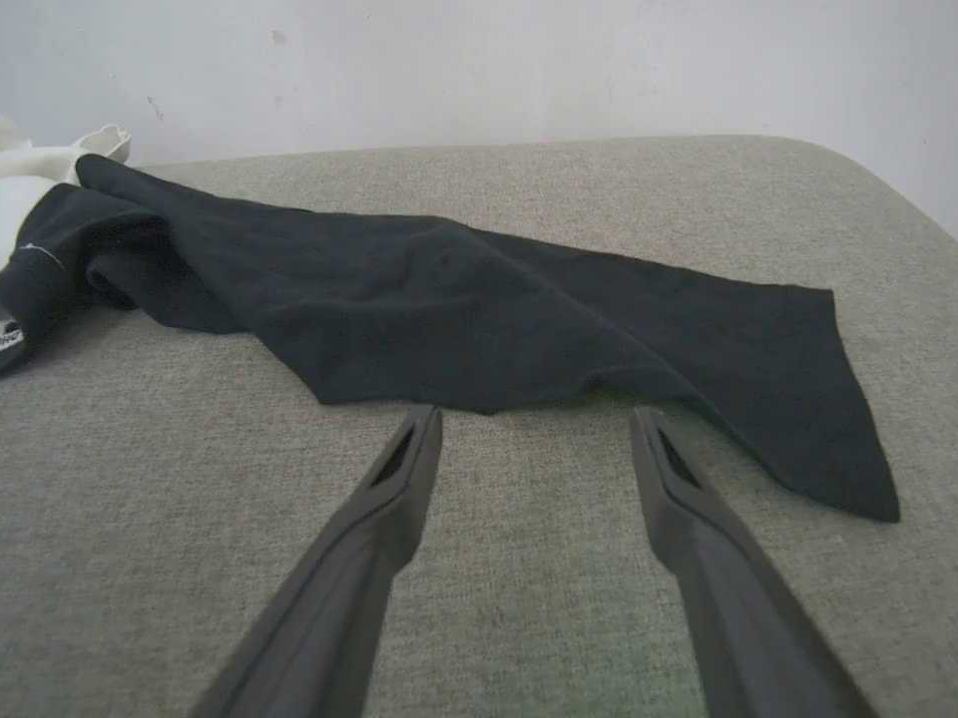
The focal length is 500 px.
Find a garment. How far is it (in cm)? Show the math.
Location: (425, 310)
Edge pixels: (5, 265), (861, 392)
Span in the image = sqrt((861 - 5)^2 + (392 - 265)^2) = 865 px
Physical span ≈ 30.4 cm
Depth = focal length * physical span / span in the image = 500 * 30.4 / 865 = 17.6 cm
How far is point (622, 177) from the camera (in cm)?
29.5
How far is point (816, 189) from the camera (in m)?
0.301
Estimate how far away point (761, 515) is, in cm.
14.3
